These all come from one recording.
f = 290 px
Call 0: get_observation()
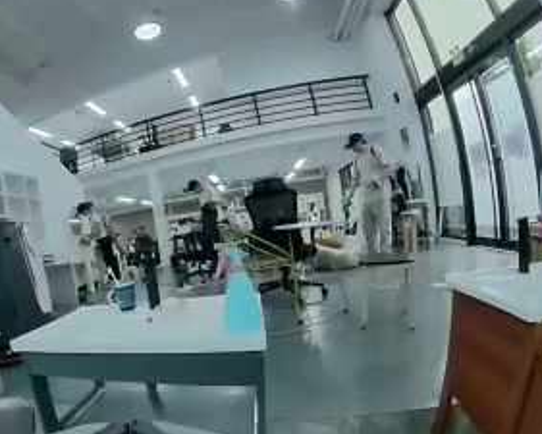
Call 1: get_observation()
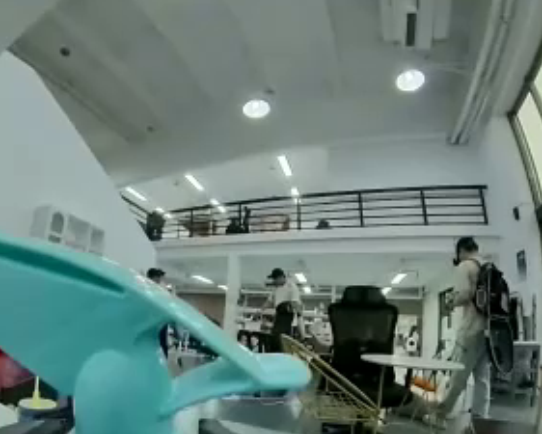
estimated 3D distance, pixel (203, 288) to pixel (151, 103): 4.32 meters
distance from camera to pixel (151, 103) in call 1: 6.13 meters
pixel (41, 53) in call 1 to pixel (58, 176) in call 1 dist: 3.59 meters
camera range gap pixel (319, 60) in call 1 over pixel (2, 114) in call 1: 3.58 meters
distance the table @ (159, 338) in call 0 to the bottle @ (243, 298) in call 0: 0.21 meters
